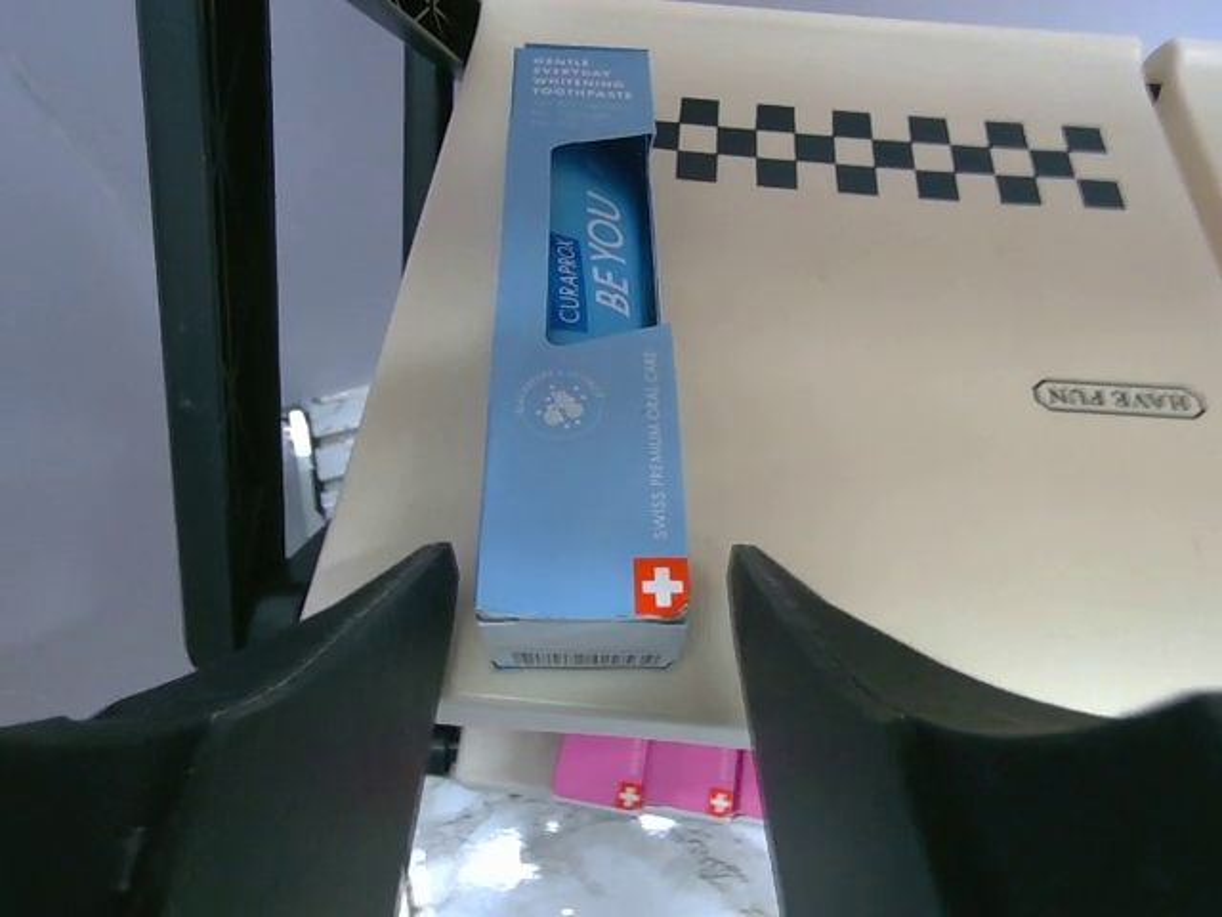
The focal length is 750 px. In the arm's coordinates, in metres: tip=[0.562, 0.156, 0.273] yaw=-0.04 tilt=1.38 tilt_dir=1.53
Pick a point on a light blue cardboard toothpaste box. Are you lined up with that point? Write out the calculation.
Light blue cardboard toothpaste box: pixel (583, 587)
Where the gripper would land if it went straight down: (584, 562)
Gap right in the image ≈ 0.001 m
Gap up in the image ≈ -0.013 m
Image right, in the arm's axes = (cos(yaw), sin(yaw)) = (cos(-0.04), sin(-0.04)) = (0.999, -0.040)
Image up, in the arm's axes = (-sin(yaw), cos(yaw)) = (0.040, 0.999)
Move = gap right * image right + gap up * image up = 0.001 * (0.999, -0.040) + (-0.013) * (0.040, 0.999) = (0.000, -0.013) m
Target = tip + move = (0.562, 0.156) + (0.000, -0.013) = (0.562, 0.143) m
Length of the move = sqrt(0.000^2 + (-0.013)^2) = 0.013 m
Lined up (within 0.02 m)? 0.013 < 0.02, so yes
